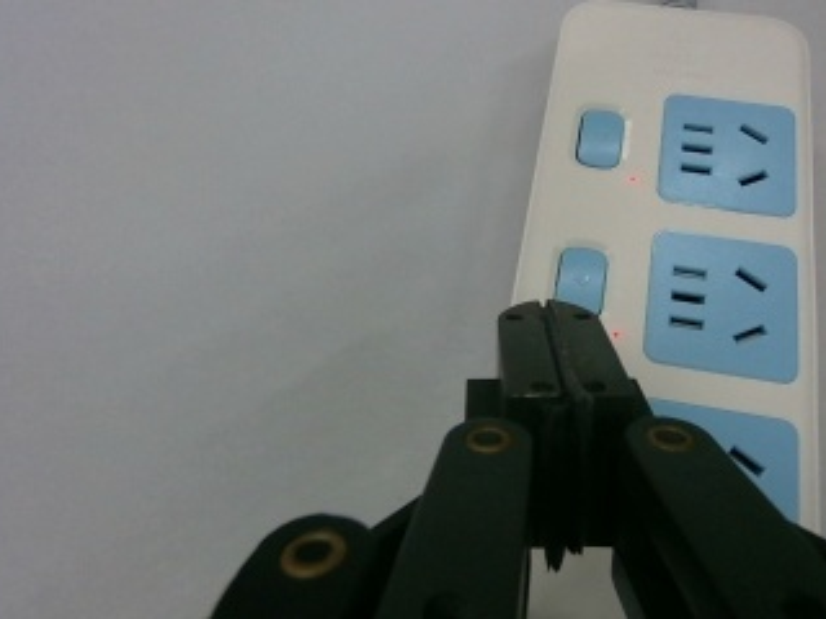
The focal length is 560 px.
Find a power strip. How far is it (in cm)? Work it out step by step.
Pixel: (667, 243)
Edge pixels: (520, 265), (811, 265)
Span in pixels = 811 - 520 = 291 px
Actual span ~ 7.0 cm
Depth = focal length * actual span / span in pixels = 560 * 7.0 / 291 = 13.5 cm
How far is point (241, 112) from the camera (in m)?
0.19
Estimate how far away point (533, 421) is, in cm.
7.8
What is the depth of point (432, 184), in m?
0.18
